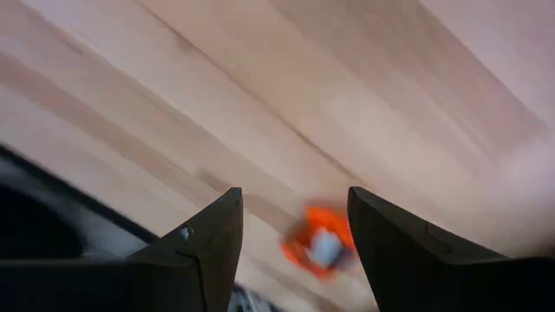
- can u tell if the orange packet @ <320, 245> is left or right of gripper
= right
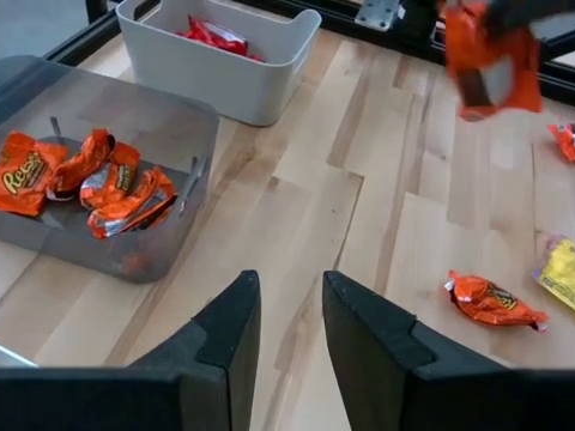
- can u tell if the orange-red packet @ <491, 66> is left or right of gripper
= right
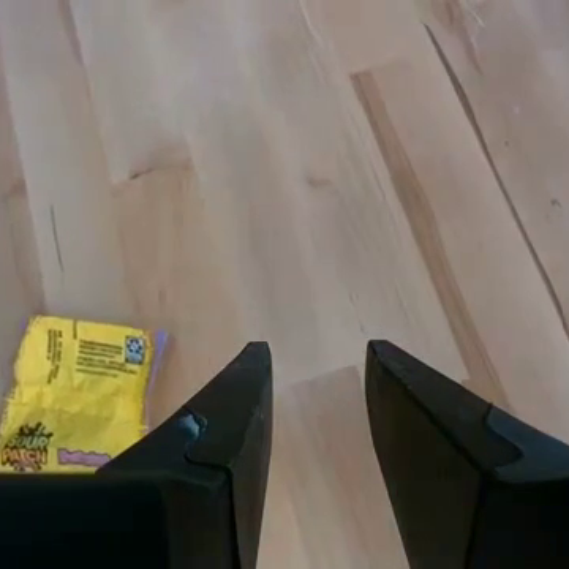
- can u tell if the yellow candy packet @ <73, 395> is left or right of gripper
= left
